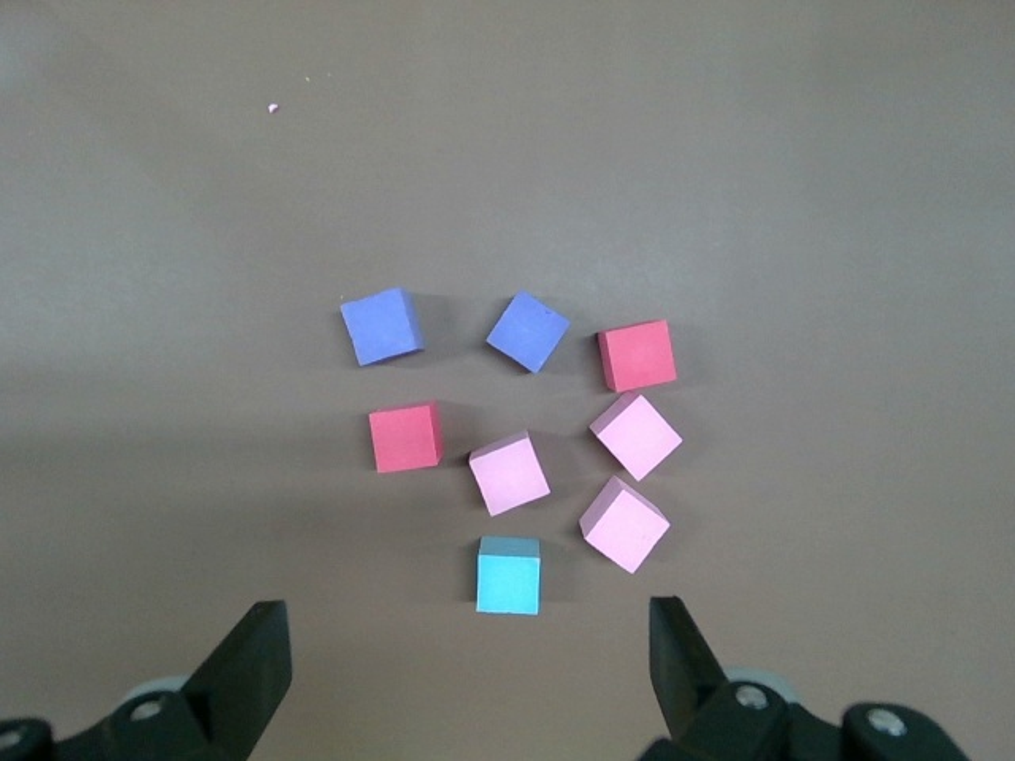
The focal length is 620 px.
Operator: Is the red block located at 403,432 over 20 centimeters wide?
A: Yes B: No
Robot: B: No
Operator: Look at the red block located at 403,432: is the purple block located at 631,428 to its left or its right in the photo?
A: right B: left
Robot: A: right
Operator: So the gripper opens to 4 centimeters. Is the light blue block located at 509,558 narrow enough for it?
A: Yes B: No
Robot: B: No
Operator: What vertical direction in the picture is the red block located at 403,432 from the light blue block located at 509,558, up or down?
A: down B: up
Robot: B: up
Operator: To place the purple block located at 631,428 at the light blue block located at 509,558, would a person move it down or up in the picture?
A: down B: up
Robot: A: down
